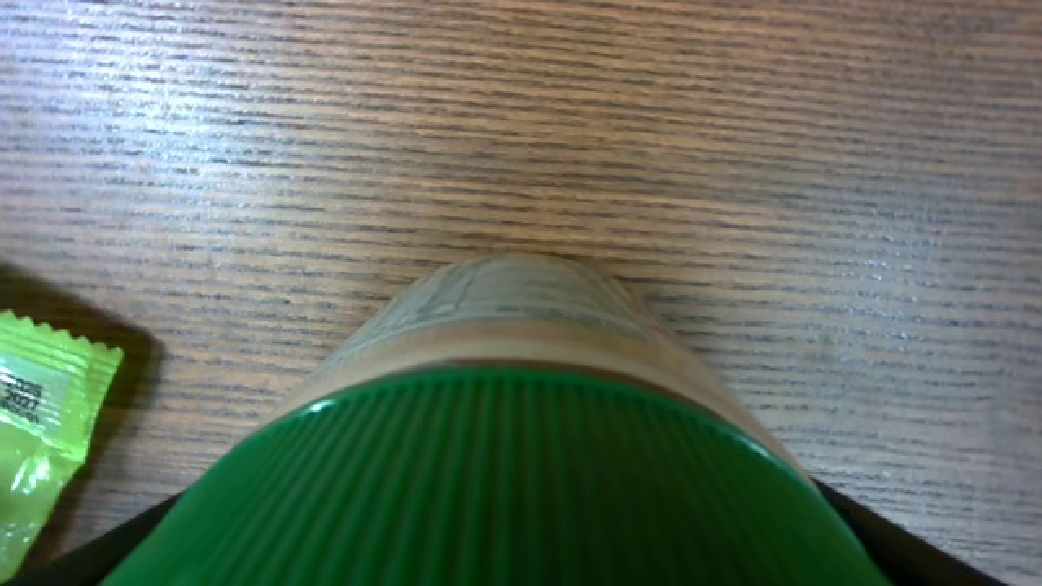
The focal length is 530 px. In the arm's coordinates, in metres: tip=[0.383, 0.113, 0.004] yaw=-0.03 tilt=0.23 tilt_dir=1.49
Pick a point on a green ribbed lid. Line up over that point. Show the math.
Green ribbed lid: at (464, 474)
Where the gripper would land: (514, 445)
Gap right in the picture ≈ -0.005 m
Gap up in the picture ≈ 0.026 m, after correcting for the viewing angle (in raw pixels, the point is below the landing spot)
Picture right, in the arm's axes = (cos(yaw), sin(yaw)) = (cos(-0.03), sin(-0.03)) = (1.000, -0.030)
Picture up, in the arm's axes = (-sin(yaw), cos(yaw)) = (0.030, 1.000)
Move = gap right × picture right + gap up × picture up = -0.005 × (1.000, -0.030) + 0.026 × (0.030, 1.000) = (-0.004, 0.026) m
Goal = tip + move = (0.383, 0.113) + (-0.004, 0.026) = (0.379, 0.139) m
Distance to move = √((-0.004)² + 0.026²) = 0.026 m
Lined up to begin with (within 0.02 m)? 0.026 ≥ 0.02, so no
